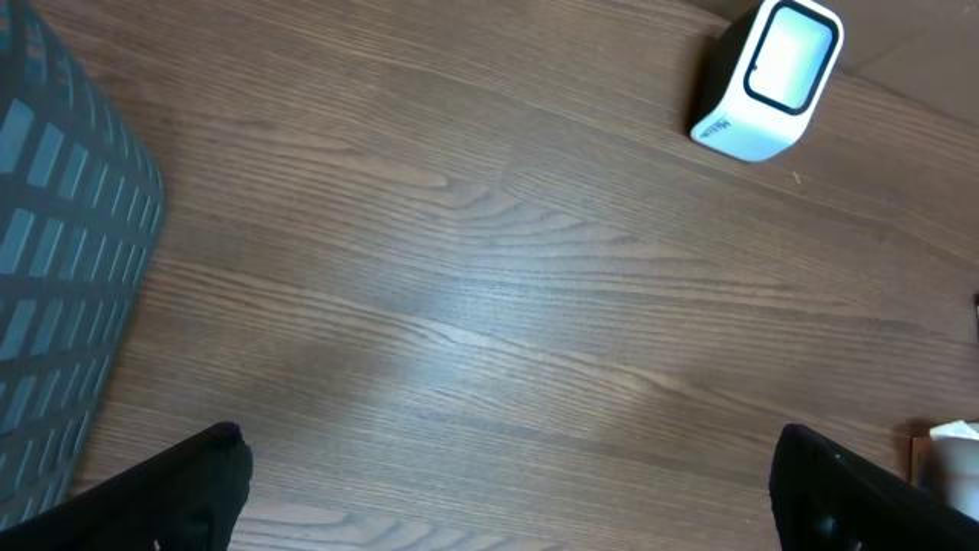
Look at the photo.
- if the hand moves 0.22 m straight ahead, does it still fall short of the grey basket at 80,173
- nope
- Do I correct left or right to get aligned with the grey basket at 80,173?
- Left!
